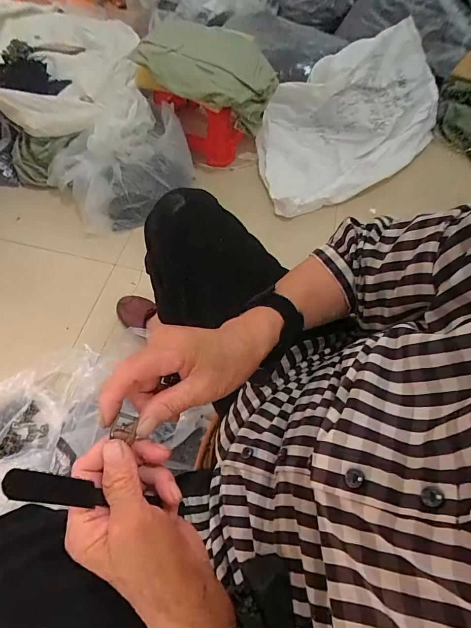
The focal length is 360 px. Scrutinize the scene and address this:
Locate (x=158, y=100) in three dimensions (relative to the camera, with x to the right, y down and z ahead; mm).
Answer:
(-252, -697, 1190)

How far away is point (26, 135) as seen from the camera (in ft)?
3.691

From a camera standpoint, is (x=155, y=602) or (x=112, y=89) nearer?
(x=155, y=602)

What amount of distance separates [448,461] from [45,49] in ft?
5.453

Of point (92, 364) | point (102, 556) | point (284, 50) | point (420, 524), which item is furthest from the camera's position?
point (284, 50)

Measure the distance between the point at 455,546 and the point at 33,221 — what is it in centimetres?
128.7

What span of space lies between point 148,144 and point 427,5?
50.14 inches

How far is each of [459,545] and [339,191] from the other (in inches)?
45.71

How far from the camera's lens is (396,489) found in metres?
0.211

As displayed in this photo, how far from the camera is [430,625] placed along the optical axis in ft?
0.569

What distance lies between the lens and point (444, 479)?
206mm

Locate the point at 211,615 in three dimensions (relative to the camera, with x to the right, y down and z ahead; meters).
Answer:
(-0.015, 0.184, 0.222)

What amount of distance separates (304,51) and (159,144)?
79.3cm

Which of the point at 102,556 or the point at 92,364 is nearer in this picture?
the point at 102,556

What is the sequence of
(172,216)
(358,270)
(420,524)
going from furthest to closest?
(172,216), (358,270), (420,524)

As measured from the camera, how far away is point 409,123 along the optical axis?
136.8cm

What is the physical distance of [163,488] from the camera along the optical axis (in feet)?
0.831

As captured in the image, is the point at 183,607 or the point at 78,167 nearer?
the point at 183,607

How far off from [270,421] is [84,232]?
3.033 ft

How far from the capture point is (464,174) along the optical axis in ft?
4.440

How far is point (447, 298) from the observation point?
0.857ft

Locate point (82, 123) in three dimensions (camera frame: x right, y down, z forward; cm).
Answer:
(-45.7, -56.7, 108.5)

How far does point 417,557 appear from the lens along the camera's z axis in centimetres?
18.1
